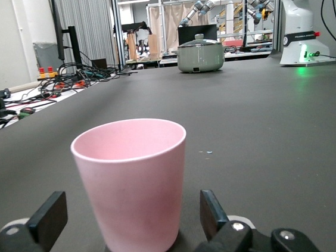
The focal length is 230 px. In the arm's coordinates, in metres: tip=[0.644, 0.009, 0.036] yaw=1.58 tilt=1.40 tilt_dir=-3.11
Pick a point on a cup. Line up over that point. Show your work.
Cup: at (130, 183)
Where the gripper would land: (140, 241)
Gap right in the picture ~ 0.005 m, after correcting for the viewing angle (in raw pixels, the point is left of the landing spot)
Gap up in the picture ~ -0.031 m, after correcting for the viewing angle (in raw pixels, the point is above the landing spot)
Picture right, in the arm's axes = (cos(yaw), sin(yaw)) = (cos(1.58), sin(1.58)) = (-0.009, 1.000)
Picture up, in the arm's axes = (-sin(yaw), cos(yaw)) = (-1.000, -0.009)
Move = gap right * picture right + gap up * picture up = 0.005 * (-0.009, 1.000) + (-0.031) * (-1.000, -0.009) = (0.031, 0.005) m
Target = tip + move = (0.644, 0.009) + (0.031, 0.005) = (0.675, 0.014) m
Length of the move = sqrt(0.031**2 + 0.005**2) = 0.031 m
Lined up before moving (within 0.02 m)? 0.031 >= 0.02, so no
